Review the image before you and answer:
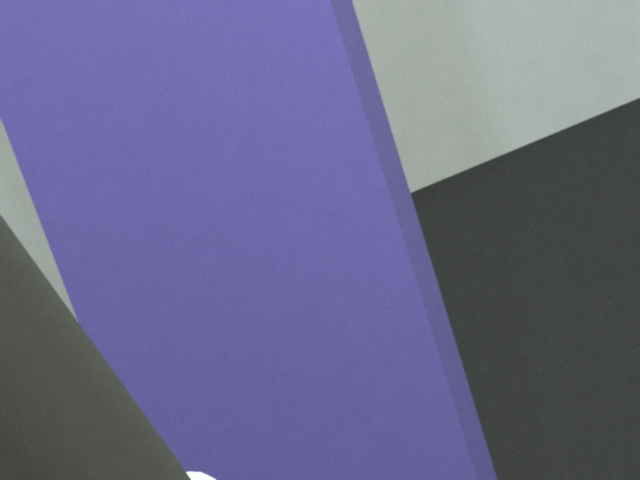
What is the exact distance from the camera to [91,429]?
57.6 centimetres

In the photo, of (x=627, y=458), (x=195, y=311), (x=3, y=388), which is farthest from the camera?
(x=627, y=458)

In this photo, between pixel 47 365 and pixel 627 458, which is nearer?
pixel 47 365

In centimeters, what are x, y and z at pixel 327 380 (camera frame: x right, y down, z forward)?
(0.6, 10.4, 164.8)

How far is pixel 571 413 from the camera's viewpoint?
7.677 ft

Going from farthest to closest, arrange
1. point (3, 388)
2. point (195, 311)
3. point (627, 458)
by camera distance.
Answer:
1. point (627, 458)
2. point (195, 311)
3. point (3, 388)

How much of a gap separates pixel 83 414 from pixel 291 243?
3.369 ft

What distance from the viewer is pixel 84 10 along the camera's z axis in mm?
1551

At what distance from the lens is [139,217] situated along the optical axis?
1620 millimetres

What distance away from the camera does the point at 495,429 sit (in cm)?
235.6

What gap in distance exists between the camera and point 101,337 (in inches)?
66.04

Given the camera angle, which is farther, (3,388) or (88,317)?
(88,317)

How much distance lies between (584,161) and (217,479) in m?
1.294

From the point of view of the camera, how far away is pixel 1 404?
1.855 ft

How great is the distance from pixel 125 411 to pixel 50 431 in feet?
0.079

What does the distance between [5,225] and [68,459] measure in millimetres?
62

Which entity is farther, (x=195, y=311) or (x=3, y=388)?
(x=195, y=311)

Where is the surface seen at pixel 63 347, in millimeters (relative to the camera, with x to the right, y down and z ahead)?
(-66, 28, 572)

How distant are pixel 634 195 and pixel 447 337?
46.19 inches

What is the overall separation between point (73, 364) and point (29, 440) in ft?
0.073

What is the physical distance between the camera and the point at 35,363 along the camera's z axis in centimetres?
56.6

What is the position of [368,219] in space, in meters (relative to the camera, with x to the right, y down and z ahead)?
(0.034, -0.014, 1.576)

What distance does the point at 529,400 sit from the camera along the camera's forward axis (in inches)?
94.09
